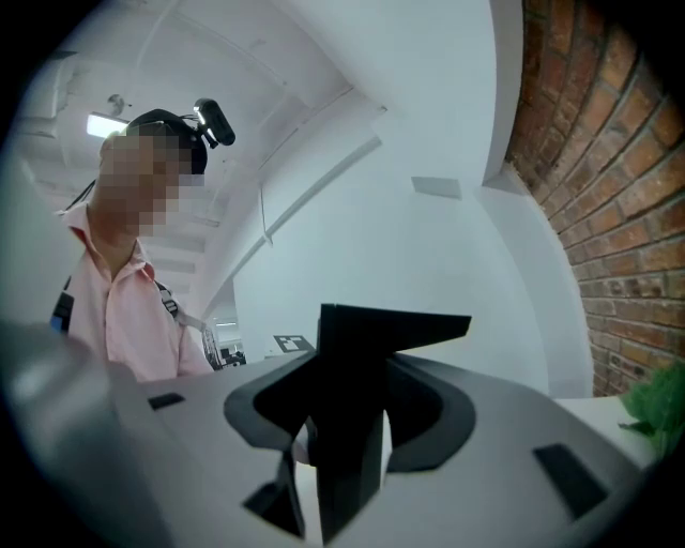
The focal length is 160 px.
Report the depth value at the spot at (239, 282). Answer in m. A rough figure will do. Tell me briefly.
The spot at (239, 282) sits 1.78 meters from the camera.
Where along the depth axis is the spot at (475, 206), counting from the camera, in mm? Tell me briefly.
The spot at (475, 206) is at a depth of 542 millimeters.
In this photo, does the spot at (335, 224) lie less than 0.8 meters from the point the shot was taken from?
no
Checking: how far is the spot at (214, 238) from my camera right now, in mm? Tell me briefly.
The camera sees the spot at (214, 238) at a depth of 2530 millimeters.
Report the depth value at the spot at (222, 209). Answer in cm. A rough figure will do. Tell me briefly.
The range from the camera to the spot at (222, 209) is 230 centimeters.
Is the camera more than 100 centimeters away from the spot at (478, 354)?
no
